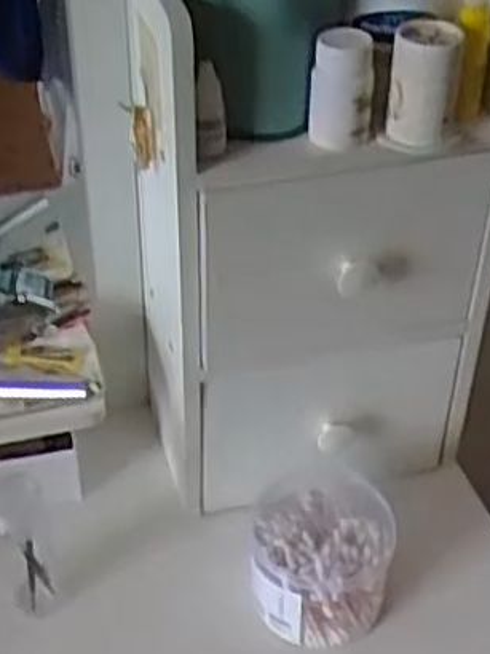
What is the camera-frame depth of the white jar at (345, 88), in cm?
58.2
